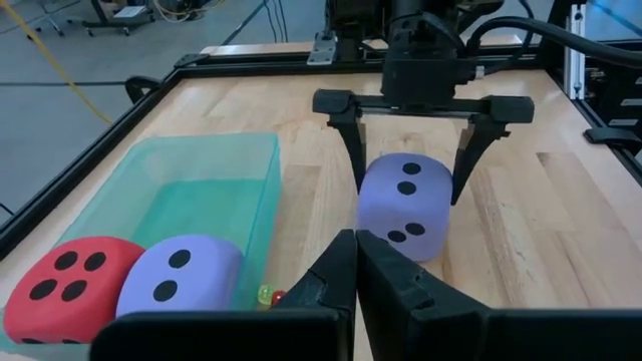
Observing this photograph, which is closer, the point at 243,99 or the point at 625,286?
the point at 625,286

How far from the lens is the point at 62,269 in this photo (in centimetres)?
24.7

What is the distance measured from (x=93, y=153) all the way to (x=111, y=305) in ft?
1.133

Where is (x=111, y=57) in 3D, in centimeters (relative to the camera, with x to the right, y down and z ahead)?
(-220.4, -131.7, 334.5)

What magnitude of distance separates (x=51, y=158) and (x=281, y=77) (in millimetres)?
2168

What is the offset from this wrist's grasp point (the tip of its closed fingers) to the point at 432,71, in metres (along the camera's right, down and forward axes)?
(0.074, -0.106, 0.140)

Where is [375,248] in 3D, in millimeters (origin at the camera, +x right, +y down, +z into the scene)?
(14, 18, 90)

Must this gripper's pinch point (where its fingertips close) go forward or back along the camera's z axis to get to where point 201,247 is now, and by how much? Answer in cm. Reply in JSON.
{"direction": "forward", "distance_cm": 14.4}

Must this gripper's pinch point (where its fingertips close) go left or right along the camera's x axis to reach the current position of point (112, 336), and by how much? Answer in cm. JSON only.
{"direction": "left", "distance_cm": 3.4}

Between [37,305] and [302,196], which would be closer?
[37,305]

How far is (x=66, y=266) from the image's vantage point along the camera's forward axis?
0.814 ft

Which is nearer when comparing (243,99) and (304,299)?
(304,299)

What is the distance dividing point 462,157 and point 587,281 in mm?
155

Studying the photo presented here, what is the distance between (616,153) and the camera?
1.344ft

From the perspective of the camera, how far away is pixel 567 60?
0.525m

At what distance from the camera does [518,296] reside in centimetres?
28.5

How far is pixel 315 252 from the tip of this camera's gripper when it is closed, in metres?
0.236

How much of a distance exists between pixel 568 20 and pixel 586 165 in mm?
284

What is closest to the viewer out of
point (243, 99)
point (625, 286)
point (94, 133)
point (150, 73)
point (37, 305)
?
point (37, 305)

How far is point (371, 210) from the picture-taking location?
0.287 metres

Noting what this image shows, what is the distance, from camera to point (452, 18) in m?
0.229

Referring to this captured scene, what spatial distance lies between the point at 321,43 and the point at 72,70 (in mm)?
3586

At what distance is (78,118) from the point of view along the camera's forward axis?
242.3 centimetres

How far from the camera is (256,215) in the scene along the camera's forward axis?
0.302 m

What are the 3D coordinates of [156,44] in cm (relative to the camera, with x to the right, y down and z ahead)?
(-182.1, -152.5, 351.9)

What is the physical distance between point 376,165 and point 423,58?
0.101m

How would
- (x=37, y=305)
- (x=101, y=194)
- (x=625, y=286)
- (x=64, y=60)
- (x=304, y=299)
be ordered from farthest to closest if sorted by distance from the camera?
(x=64, y=60) > (x=101, y=194) > (x=625, y=286) > (x=37, y=305) > (x=304, y=299)
